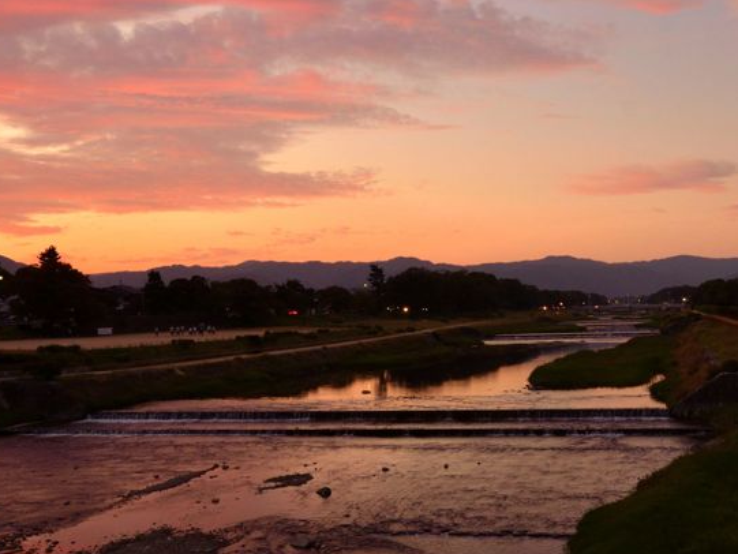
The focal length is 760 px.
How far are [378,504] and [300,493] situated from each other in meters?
3.79

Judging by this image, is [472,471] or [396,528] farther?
[472,471]

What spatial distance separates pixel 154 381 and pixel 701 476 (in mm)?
46205

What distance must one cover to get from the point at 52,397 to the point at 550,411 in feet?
106

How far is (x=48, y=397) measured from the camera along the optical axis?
172 feet

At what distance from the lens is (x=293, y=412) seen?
46884mm

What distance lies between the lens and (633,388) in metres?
54.2

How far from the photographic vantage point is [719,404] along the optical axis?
3705cm

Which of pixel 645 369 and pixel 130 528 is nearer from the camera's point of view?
pixel 130 528

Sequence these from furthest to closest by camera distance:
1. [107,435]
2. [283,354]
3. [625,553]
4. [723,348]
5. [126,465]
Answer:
[283,354] > [723,348] > [107,435] > [126,465] > [625,553]

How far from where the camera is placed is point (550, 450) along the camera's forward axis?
1307 inches

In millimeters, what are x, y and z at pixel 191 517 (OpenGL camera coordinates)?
(-5884, -8252, -26965)

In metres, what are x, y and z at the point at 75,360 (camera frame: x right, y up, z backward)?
(-22.47, -6.68, -63.57)

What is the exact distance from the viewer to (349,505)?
26.7 meters

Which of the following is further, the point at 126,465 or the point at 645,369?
the point at 645,369

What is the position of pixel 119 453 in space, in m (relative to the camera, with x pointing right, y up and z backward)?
(-11.99, -8.75, -39.47)

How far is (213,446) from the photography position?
131 feet

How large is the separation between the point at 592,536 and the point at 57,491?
21.6 metres

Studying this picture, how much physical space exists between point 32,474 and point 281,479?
1162cm

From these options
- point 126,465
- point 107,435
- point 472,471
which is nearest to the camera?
point 472,471

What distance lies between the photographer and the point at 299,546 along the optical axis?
74.1 ft

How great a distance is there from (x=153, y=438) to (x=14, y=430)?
9.73 metres

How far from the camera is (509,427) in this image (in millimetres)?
37980
